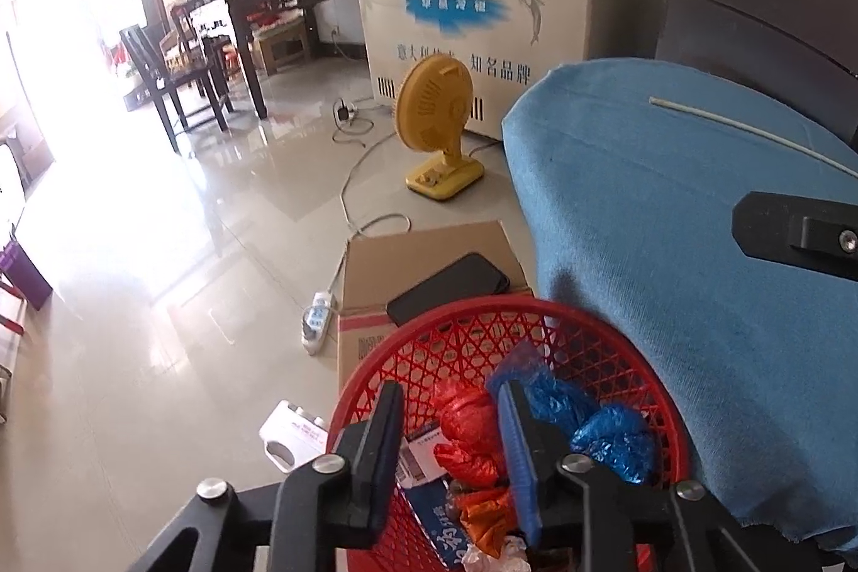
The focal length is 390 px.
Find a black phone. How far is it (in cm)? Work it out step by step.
Location: (450, 286)
Edges: (386, 305), (499, 269)
Span in pixels = √((499 - 386)² + (305 - 269)²) = 119 px
Real span ≈ 15.0 cm
Distance = focal length · real span / span in pixels = 390 · 15.0 / 119 = 49.2 cm
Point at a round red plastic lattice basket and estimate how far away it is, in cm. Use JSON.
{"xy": [657, 402], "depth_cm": 23.9}
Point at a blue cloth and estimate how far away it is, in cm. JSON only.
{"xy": [733, 251], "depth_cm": 24.8}
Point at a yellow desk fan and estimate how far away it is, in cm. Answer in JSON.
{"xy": [437, 125], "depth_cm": 115.7}
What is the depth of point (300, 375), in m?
0.913
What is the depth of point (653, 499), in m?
0.065
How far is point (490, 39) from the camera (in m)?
1.110
